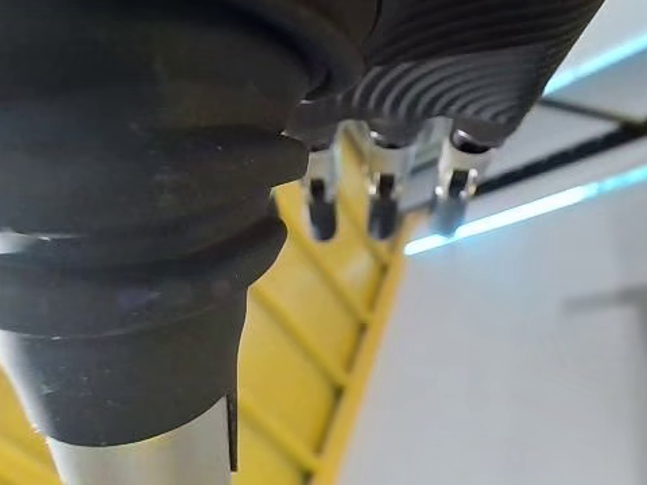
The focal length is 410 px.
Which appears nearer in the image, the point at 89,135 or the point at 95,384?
the point at 89,135

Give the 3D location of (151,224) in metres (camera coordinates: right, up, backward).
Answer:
(-0.024, 0.002, -0.059)

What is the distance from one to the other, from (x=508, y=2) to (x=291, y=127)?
60 millimetres

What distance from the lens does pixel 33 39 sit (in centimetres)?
4.5

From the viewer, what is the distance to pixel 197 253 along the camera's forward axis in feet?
0.222

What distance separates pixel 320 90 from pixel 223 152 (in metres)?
0.028

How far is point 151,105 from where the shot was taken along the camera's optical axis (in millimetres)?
52

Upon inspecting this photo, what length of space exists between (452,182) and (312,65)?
12.0cm

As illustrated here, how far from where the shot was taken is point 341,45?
6.9 cm

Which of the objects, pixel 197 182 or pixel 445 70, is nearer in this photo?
pixel 197 182

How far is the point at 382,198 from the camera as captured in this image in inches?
7.58

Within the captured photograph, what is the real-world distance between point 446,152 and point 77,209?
14.7 cm

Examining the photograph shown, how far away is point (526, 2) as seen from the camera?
2.88 inches

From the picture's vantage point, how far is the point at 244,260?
0.241 feet

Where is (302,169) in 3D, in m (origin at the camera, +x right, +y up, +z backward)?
(-0.004, 0.014, -0.082)

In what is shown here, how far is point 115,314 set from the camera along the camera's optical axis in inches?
2.43

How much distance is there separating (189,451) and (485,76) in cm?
10.5

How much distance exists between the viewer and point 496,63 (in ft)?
0.291

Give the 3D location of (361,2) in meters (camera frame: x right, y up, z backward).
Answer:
(0.006, 0.036, -0.065)
